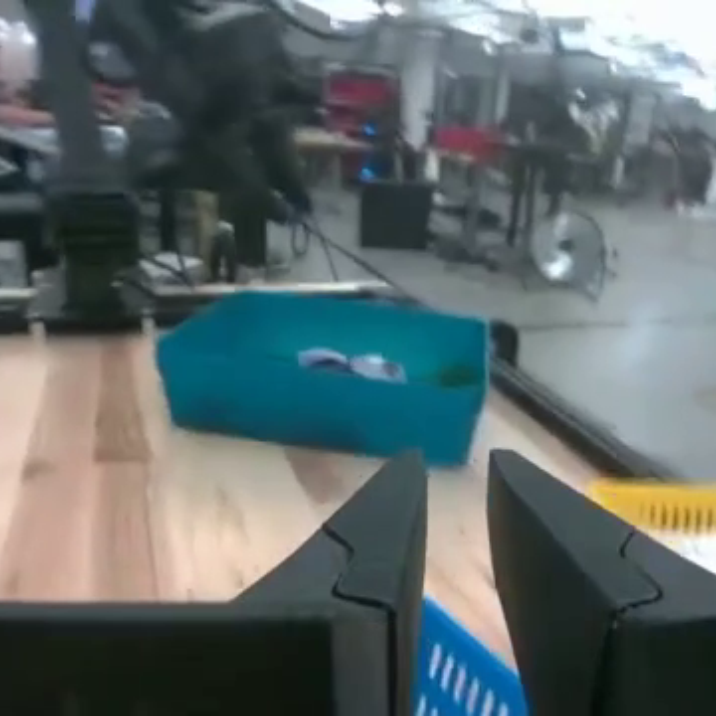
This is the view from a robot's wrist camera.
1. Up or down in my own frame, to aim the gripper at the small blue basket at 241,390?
down
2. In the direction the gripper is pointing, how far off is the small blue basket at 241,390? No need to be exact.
approximately 35cm
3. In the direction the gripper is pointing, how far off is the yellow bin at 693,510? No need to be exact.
approximately 22cm
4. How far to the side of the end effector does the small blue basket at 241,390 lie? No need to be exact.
left 13cm
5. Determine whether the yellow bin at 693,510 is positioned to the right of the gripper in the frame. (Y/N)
Y
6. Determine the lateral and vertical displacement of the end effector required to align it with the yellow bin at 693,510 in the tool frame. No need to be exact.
right 16cm, then down 15cm
